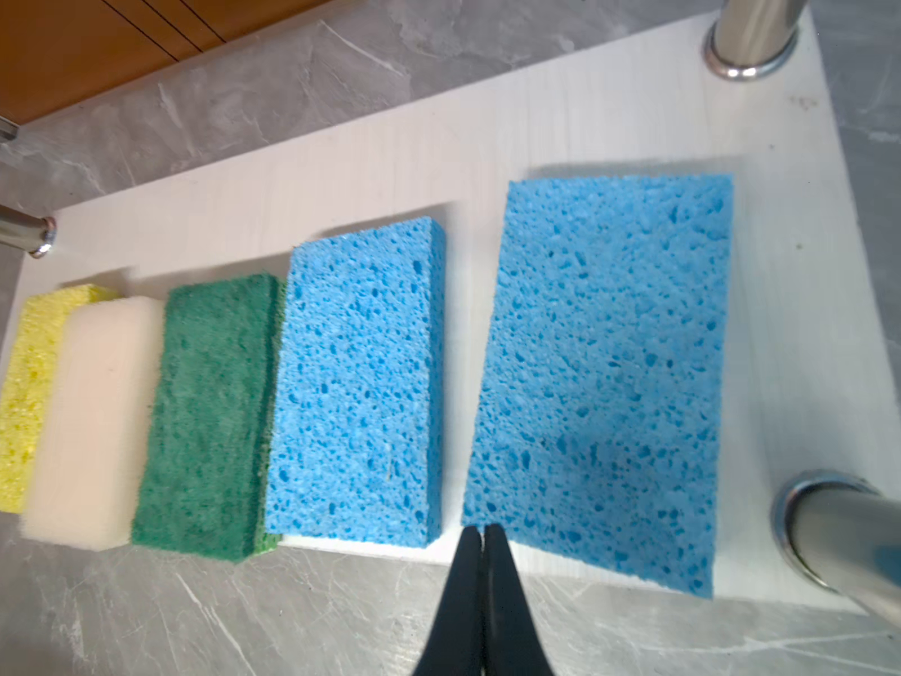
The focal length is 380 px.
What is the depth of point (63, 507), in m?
0.185
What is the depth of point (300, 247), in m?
0.187
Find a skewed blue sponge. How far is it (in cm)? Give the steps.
Position in the image: (598, 416)
Edge pixels: (483, 373), (720, 386)
Apparent size = sqrt((720 - 483)^2 + (386 - 373)^2) = 237 px
Actual size: about 7.8 cm
Depth = focal length * actual size / apparent size = 380 * 7.8 / 237 = 12.5 cm
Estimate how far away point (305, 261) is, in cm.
18.5
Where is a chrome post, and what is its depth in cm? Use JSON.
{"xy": [749, 45], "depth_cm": 14.0}
